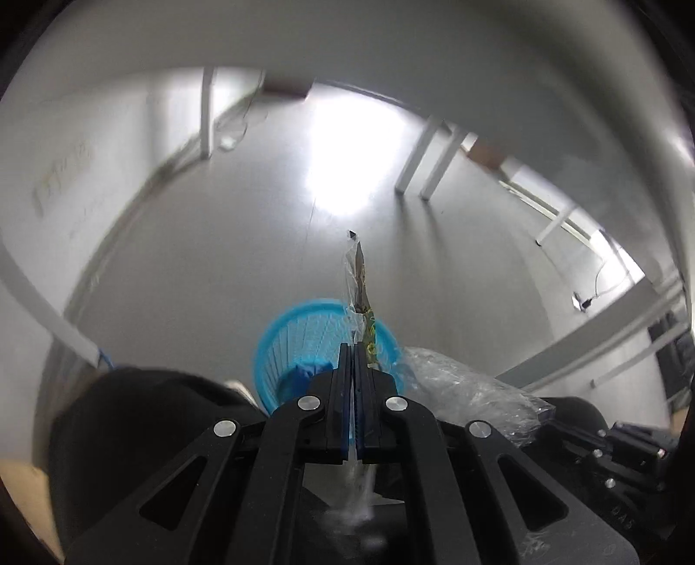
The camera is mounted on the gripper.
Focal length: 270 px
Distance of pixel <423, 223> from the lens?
1.21 meters

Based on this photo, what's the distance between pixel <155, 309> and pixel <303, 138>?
1.26 meters

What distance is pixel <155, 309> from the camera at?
0.61 meters

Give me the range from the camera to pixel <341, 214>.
1.06 meters

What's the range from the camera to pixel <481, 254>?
1.22 meters

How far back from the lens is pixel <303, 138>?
1.39 meters

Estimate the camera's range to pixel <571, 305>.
1.31 meters

